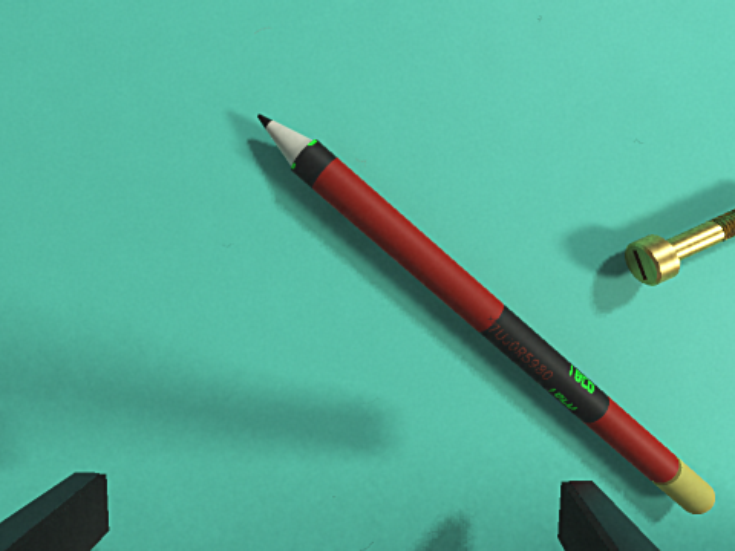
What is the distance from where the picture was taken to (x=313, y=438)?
4.03 inches

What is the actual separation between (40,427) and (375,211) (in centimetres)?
9.4

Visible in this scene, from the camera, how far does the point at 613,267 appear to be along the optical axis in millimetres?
99

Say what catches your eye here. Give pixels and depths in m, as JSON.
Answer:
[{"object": "bolt", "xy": [665, 256], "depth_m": 0.088}, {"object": "pen", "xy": [489, 316], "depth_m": 0.091}]

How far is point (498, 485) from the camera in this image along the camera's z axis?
0.10 meters

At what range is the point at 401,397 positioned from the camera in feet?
0.33

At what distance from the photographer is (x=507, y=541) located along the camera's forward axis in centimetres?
10.5

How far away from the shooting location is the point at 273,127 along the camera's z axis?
90 millimetres

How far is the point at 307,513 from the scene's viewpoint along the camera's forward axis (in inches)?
4.10

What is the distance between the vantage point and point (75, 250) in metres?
0.10

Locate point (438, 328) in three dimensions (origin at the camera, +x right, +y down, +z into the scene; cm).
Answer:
(1.8, 1.3, 10.0)

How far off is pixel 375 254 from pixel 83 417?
0.08 metres

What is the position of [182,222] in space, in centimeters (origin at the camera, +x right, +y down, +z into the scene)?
(-4.2, -1.2, 9.8)

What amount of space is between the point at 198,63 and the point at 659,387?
0.14 metres

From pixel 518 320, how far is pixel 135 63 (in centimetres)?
10.4
